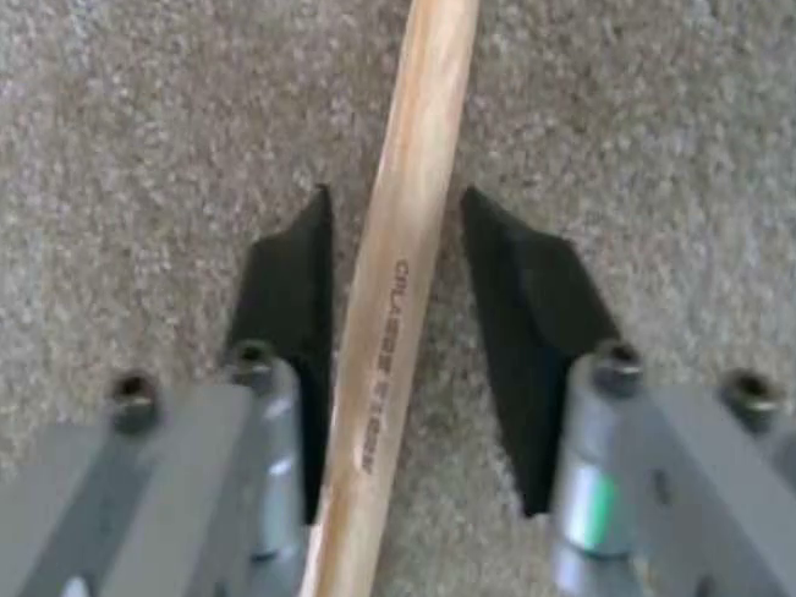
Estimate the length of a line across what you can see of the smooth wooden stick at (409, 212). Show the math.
Physical span ≈ 1.8 cm
Edge pixels: (368, 205), (442, 219)
Span in the image = sqrt((442 - 368)^2 + (219 - 205)^2) = 75 px
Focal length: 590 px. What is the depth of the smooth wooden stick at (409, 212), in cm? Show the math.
Depth = focal length * physical span / span in the image = 590 * 1.8 / 75 = 14.2 cm
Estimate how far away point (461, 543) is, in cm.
13.7
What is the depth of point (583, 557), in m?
0.087
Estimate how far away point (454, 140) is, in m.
0.143
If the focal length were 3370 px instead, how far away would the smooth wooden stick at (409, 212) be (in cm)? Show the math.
Depth = focal length * physical span / span in the image = 3370 * 1.8 / 75 = 80.9 cm
